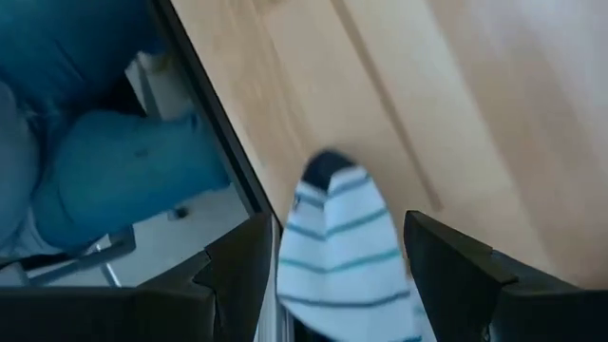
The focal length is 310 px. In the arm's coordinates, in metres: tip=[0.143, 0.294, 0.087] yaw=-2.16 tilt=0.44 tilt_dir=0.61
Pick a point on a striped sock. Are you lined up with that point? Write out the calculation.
Striped sock: at (344, 249)
Where the gripper would land: (385, 176)
Error right in the picture ≈ -0.012 m
Error up in the picture ≈ -0.033 m
Picture right, in the arm's axes = (cos(yaw), sin(yaw)) = (cos(-2.16), sin(-2.16)) = (-0.556, -0.831)
Picture up, in the arm's axes = (-sin(yaw), cos(yaw)) = (0.831, -0.556)
Move = error right × picture right + error up × picture up = -0.012 × (-0.556, -0.831) + (-0.033) × (0.831, -0.556) = (-0.021, 0.028) m
Target = tip + move = (0.143, 0.294) + (-0.021, 0.028) = (0.122, 0.322) m
Length of the move = √((-0.021)² + 0.028²) = 0.035 m
Lined up (within 0.02 m)? 0.035 ≥ 0.02, so no
